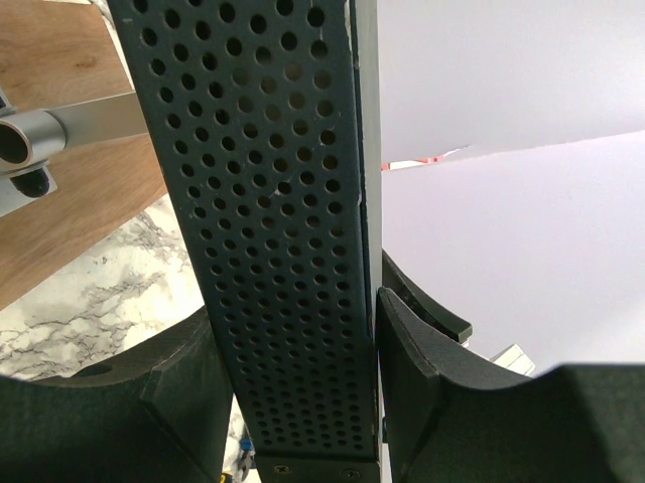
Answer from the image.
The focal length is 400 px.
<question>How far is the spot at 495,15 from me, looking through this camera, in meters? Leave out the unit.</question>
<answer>0.535</answer>
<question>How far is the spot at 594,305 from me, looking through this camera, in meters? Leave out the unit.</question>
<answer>0.723</answer>
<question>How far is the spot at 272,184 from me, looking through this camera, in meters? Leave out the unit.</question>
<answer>0.085</answer>
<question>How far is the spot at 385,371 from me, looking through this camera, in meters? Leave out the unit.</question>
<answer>0.120</answer>
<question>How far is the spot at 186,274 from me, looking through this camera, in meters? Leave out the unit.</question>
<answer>0.565</answer>
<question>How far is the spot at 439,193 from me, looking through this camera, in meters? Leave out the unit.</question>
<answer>0.866</answer>
